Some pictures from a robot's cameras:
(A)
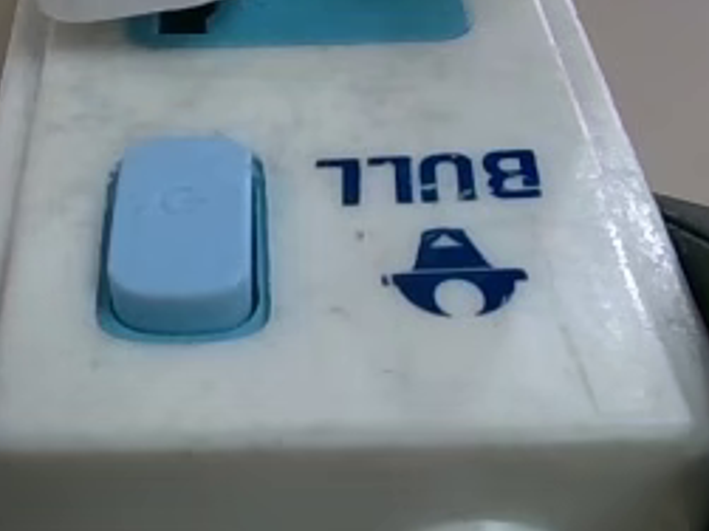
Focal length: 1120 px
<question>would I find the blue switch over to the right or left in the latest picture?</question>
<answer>left</answer>
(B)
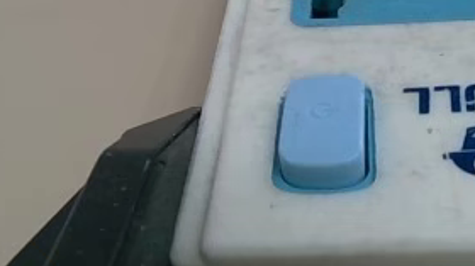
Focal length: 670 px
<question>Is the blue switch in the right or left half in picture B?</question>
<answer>right</answer>
